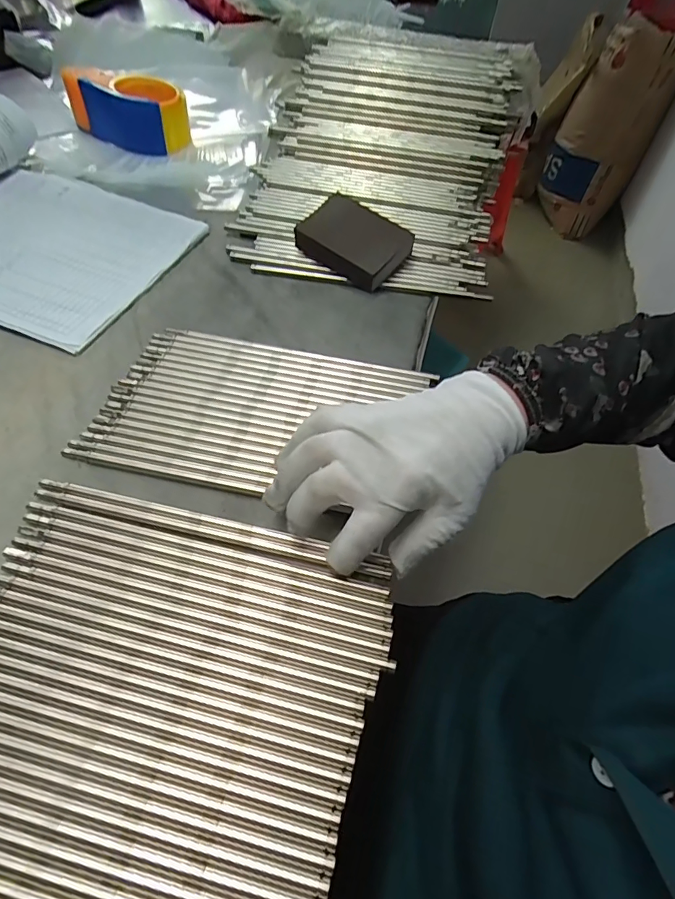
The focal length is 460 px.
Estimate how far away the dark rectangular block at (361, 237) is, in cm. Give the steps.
Edges: (309, 215), (397, 270)
True size ≈ 10.3 cm
Apparent size = √((397 − 309)² + (270 − 215)²) = 104 px
Distance = focal length × true size ÷ apparent size = 460 × 10.3 ÷ 104 = 45.6 cm
